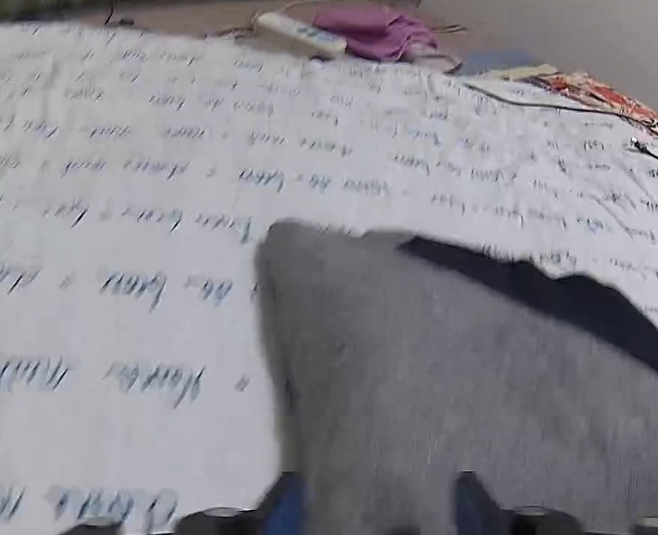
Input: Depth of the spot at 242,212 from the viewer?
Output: The camera is 0.362 meters from the spot at 242,212.
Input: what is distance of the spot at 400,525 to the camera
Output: It's 0.168 meters away.
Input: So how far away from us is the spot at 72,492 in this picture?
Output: It's roughly 0.175 meters from the lens.
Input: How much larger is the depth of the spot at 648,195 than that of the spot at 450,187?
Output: By about 0.106 meters.
